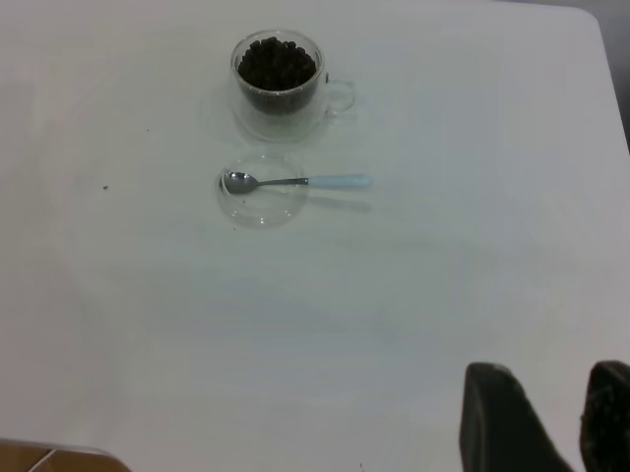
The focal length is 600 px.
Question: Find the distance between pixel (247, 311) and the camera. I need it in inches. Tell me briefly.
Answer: The camera sees pixel (247, 311) at a depth of 20.0 in.

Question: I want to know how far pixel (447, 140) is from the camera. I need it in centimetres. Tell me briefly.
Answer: Pixel (447, 140) appears at a camera distance of 60.6 cm.

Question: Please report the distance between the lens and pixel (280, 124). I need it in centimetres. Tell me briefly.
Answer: The estimated depth of pixel (280, 124) from the camera is 59.7 cm.

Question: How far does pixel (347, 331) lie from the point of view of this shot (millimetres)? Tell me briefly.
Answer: Pixel (347, 331) is at a depth of 499 mm.

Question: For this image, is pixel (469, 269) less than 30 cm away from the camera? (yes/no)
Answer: No.

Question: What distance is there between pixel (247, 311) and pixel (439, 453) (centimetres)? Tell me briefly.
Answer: The estimated distance from pixel (439, 453) to pixel (247, 311) is 18.9 cm.

